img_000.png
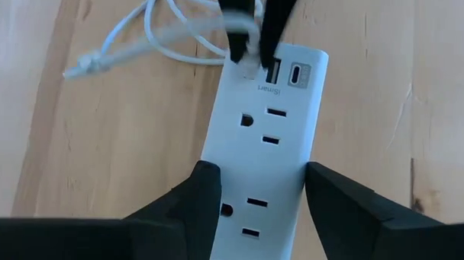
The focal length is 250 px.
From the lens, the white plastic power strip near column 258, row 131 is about 9.8 cm away.
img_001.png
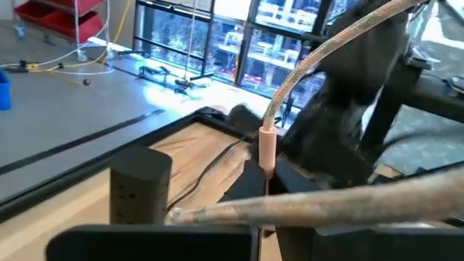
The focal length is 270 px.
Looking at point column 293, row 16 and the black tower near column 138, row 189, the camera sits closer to the black tower near column 138, row 189.
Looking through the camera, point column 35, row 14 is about 373.3 cm away.
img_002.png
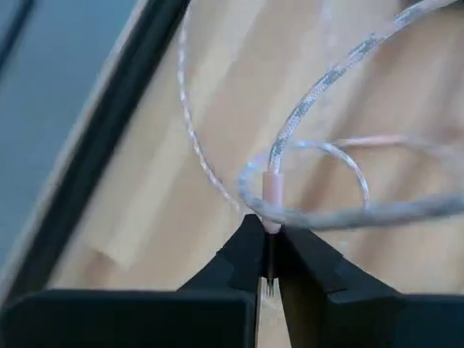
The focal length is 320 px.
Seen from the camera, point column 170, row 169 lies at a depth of 24.6 cm.
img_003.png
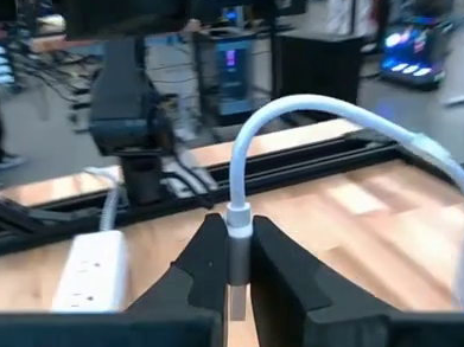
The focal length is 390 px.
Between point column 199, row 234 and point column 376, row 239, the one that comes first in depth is point column 199, row 234.
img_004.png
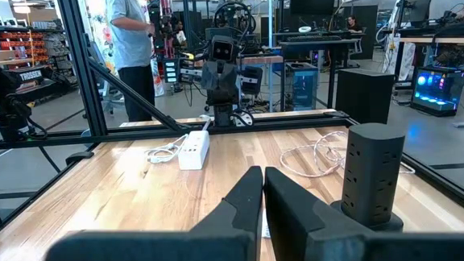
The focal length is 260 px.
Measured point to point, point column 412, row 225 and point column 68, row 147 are 84.0 cm apart.
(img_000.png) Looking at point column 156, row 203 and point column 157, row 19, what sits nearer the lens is point column 156, row 203.
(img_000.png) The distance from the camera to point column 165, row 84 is 14.5 cm.
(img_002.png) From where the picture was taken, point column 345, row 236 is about 21.0 cm away.
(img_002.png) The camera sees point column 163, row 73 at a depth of 25.8 cm.
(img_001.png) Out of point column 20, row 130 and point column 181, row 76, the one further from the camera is point column 181, row 76.
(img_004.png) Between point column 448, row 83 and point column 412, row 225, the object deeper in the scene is point column 448, row 83.
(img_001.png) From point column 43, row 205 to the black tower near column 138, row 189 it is 23.6 cm.
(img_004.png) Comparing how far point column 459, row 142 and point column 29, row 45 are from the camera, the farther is point column 29, row 45.
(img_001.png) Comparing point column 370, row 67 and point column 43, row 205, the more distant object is point column 43, row 205.
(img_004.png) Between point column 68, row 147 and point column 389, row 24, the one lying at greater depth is point column 389, row 24.
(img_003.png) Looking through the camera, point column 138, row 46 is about 41.2 cm away.
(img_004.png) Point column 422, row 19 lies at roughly 335.7 cm from the camera.
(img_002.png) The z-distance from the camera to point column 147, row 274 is 24.2 cm.
